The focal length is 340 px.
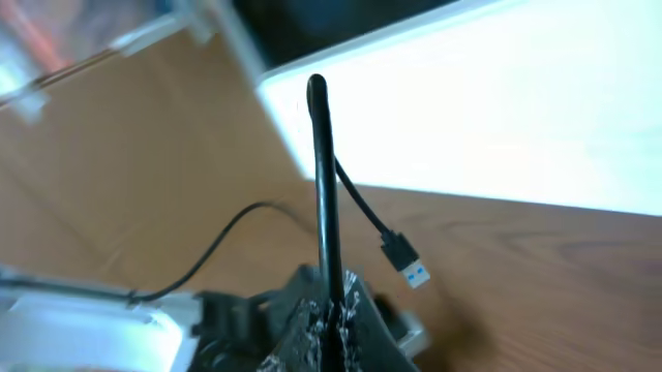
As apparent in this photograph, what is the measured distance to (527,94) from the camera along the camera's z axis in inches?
20.31

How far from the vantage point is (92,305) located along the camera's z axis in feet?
0.866

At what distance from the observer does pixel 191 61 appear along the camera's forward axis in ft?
2.949

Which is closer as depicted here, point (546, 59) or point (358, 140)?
point (546, 59)

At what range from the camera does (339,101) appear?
2.714 feet

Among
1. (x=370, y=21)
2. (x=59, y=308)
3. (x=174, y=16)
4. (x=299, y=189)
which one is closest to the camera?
(x=59, y=308)

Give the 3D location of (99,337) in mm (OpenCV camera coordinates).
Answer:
(-176, 118, 257)

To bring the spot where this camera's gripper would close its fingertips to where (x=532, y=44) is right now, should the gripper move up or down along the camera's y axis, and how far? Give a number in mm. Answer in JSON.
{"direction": "up", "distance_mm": 234}

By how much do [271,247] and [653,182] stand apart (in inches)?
30.01

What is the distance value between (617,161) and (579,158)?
1.78 inches

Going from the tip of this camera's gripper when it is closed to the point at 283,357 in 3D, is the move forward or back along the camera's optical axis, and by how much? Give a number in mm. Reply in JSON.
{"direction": "back", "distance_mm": 37}

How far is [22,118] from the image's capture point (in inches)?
28.51

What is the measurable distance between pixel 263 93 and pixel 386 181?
1.515 feet

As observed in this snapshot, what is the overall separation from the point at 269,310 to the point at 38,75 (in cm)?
79.8

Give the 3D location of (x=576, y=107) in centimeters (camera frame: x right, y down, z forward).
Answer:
(35.8, -11.1, 47.9)

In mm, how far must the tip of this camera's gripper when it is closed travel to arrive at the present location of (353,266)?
619

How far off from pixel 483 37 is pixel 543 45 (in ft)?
0.279

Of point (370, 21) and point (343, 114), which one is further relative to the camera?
point (343, 114)

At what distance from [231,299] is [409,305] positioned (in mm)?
321

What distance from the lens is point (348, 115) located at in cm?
83.5

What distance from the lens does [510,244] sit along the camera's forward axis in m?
0.564

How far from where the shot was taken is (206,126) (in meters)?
0.942

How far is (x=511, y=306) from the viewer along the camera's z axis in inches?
18.74

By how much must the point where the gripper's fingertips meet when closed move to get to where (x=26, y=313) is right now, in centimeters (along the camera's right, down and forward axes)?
(-21.3, 5.7, 14.1)

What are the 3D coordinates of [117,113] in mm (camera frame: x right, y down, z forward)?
(-518, -176, 820)

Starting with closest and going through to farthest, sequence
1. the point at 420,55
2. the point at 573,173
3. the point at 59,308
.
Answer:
the point at 59,308 → the point at 573,173 → the point at 420,55

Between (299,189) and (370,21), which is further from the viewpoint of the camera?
(299,189)
